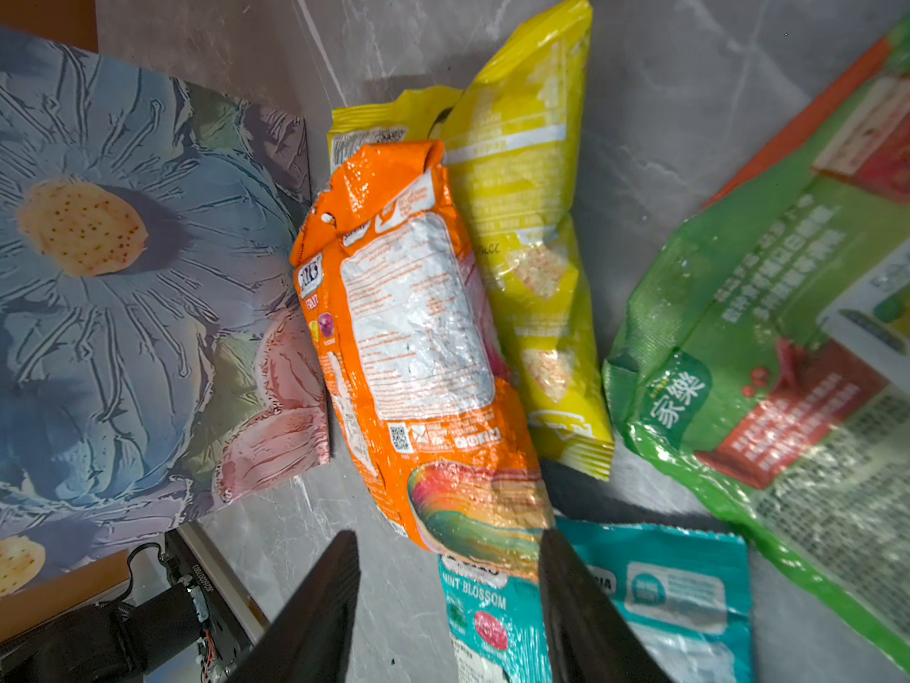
If the arm carries something sideways from the green packet located at column 807, row 363 to the orange snack packet located at column 389, row 286, which direction does it move across the picture, right or left? Left
A crop window is centered on the green packet located at column 807, row 363. To re-center it on the orange snack packet located at column 389, row 286, which way should it slide, left or right? Left
